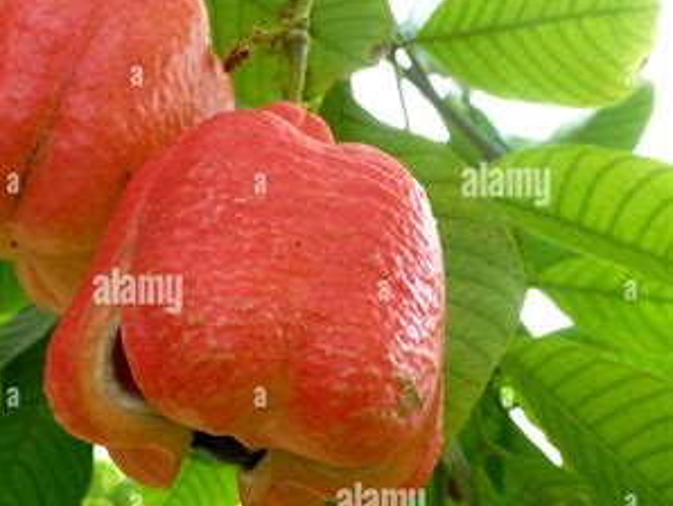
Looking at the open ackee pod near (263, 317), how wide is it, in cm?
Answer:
7.4
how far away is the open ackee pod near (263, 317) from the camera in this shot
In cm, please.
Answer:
34.7
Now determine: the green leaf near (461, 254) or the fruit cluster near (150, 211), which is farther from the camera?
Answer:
green leaf
